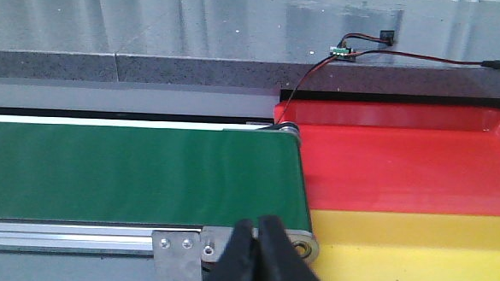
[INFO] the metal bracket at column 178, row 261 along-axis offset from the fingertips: 150 millimeters.
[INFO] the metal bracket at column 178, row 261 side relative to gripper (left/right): Left.
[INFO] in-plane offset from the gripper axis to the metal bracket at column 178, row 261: Left: 57 millimeters and down: 117 millimeters.
